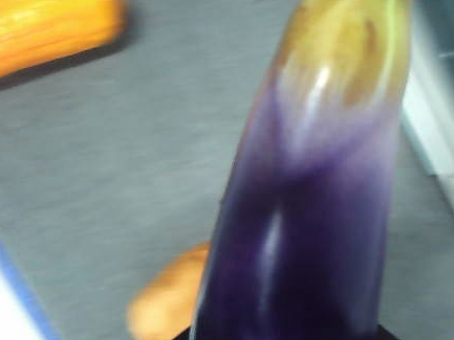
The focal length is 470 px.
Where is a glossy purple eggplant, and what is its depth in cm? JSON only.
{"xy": [293, 270], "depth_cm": 8.0}
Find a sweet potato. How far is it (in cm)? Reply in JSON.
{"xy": [169, 301], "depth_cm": 29.9}
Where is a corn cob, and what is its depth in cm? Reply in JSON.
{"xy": [31, 29], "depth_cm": 29.7}
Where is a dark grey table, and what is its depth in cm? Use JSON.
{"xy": [126, 154], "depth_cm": 34.3}
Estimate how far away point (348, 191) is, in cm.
8.3
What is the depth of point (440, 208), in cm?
41.2
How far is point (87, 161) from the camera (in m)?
0.336
